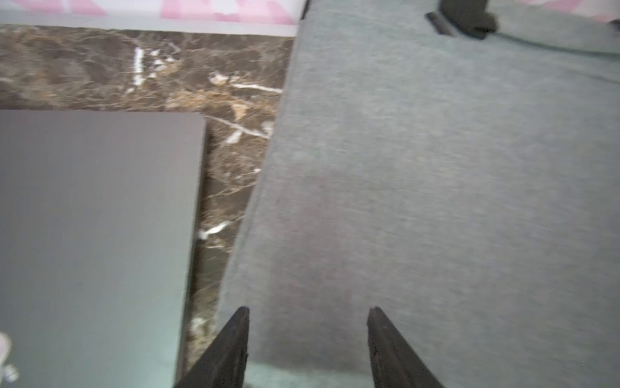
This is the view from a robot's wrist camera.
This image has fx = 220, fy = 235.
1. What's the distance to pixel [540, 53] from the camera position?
166 mm
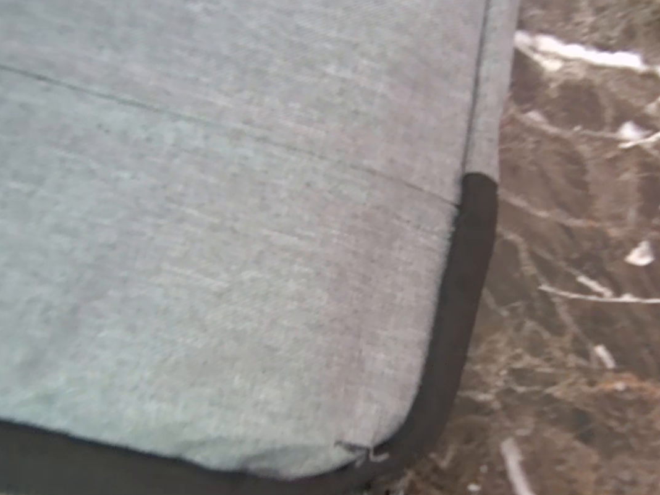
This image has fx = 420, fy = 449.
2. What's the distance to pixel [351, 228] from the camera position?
94 mm
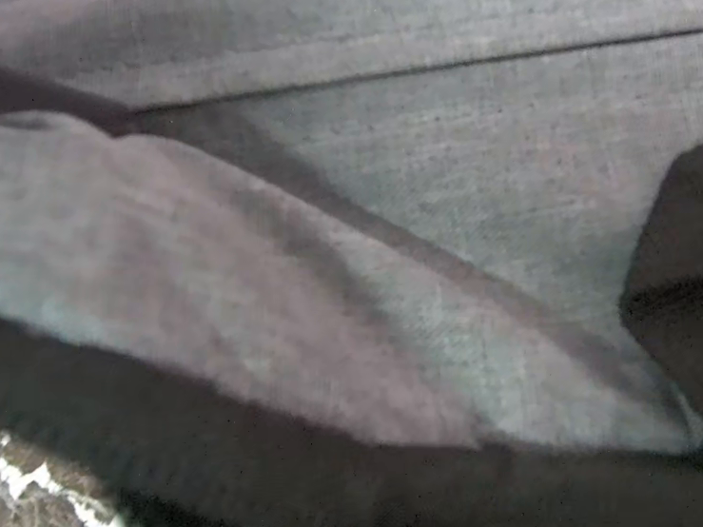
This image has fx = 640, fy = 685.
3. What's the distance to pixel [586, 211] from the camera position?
99 mm
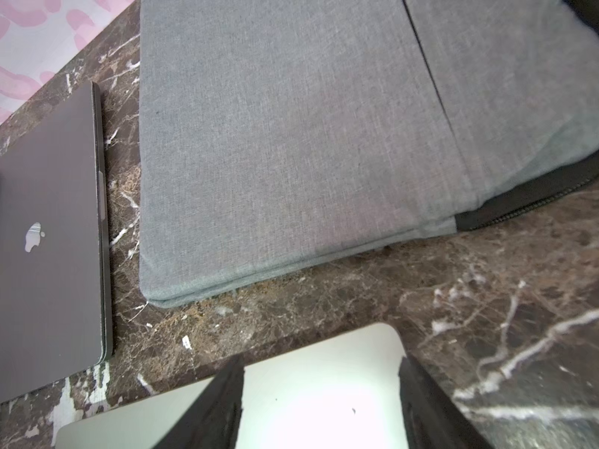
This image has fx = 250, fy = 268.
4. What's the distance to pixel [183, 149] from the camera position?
203 mm
